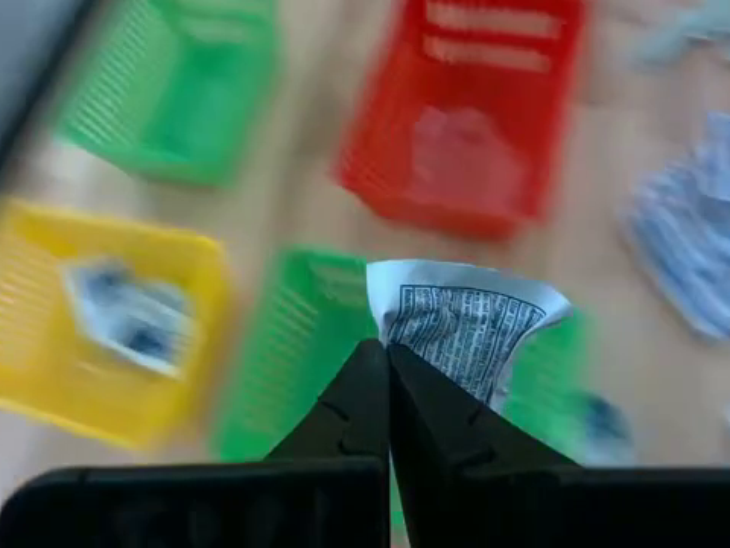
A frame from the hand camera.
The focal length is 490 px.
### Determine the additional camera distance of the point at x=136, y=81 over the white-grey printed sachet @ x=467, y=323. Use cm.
25.5

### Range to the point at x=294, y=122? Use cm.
35.0

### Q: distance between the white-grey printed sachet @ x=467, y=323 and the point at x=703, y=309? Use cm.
22.2

